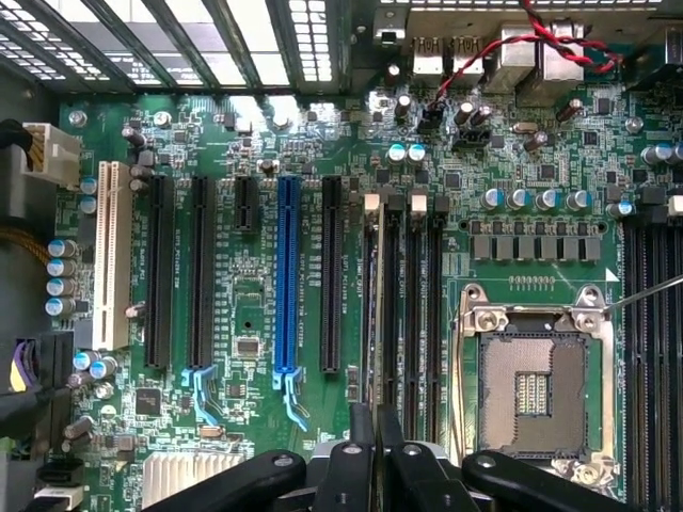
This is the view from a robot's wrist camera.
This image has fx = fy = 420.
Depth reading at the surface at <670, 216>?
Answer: about 18.5 centimeters
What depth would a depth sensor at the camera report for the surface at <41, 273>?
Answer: about 19.9 centimeters
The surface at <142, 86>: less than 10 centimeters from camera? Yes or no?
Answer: no
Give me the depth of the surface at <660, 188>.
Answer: about 19.5 centimeters
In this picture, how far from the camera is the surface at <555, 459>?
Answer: about 19.4 centimeters
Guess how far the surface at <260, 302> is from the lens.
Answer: about 20.1 centimeters
